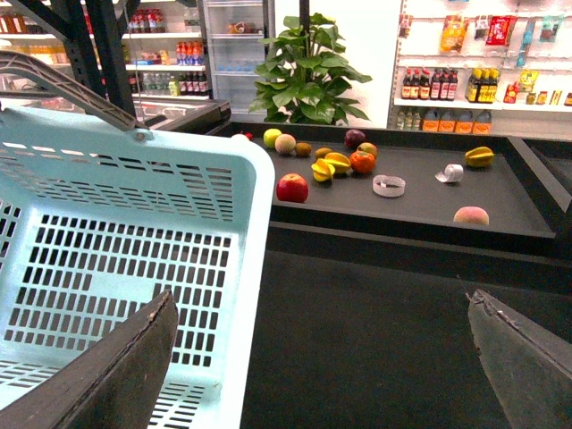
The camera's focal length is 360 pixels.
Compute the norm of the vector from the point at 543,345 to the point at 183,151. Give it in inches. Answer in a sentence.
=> A straight line from the point at 543,345 to the point at 183,151 would be 11.1 in long.
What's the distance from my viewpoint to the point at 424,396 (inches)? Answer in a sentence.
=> In camera coordinates, the point at 424,396 has a depth of 20.6 in.
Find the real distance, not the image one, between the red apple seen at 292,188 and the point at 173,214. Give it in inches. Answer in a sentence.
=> Taking depth into account, the red apple seen at 292,188 and the point at 173,214 are 23.3 in apart.
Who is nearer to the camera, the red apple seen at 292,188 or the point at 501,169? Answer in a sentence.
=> Between the red apple seen at 292,188 and the point at 501,169, the one that comes first in depth is the red apple seen at 292,188.
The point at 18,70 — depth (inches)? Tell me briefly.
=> The point at 18,70 sits 9.6 in from the camera.
